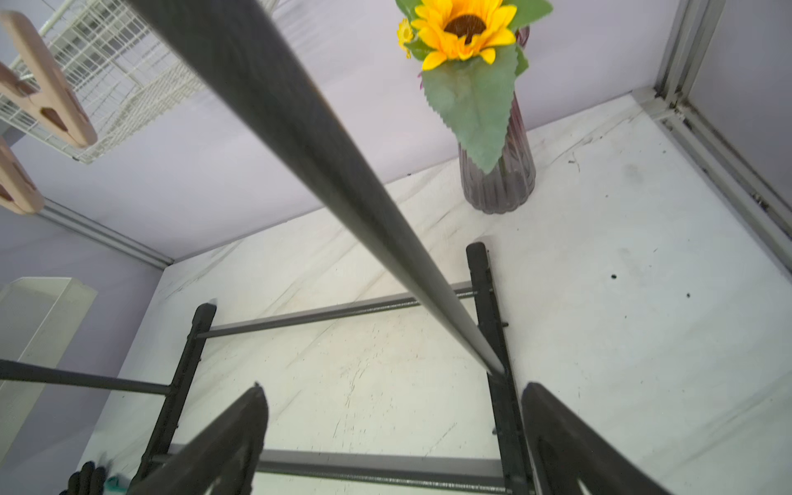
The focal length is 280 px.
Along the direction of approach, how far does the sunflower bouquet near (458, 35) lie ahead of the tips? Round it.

0.21 metres.

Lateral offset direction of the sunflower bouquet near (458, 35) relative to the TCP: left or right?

Right.

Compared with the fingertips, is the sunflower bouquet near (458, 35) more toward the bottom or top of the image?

Top.

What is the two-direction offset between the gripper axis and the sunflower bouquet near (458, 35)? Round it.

0.05 metres to the right / 0.13 metres up.

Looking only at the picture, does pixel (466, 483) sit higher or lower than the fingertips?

Lower.

